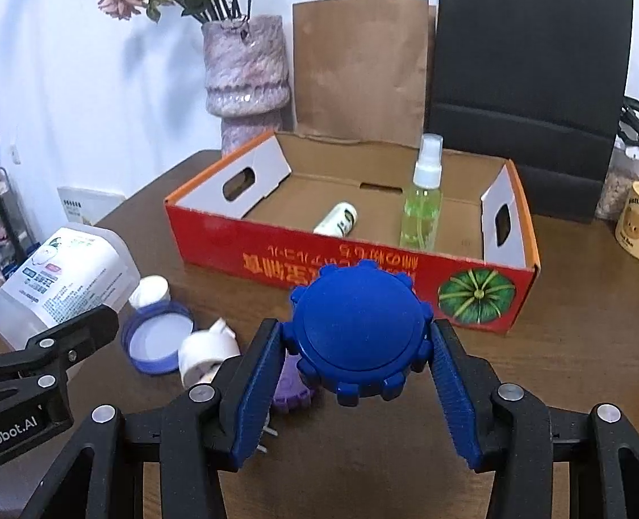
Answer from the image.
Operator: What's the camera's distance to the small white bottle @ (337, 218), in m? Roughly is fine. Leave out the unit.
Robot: 0.35
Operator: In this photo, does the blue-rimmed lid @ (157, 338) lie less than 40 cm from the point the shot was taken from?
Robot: yes
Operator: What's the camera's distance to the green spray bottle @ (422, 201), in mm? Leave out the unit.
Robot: 273
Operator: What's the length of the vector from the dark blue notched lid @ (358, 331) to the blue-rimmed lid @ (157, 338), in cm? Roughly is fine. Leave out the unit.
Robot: 22
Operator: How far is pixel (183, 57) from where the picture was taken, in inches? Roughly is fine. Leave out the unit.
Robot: 22
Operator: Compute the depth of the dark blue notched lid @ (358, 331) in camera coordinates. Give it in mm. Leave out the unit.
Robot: 112
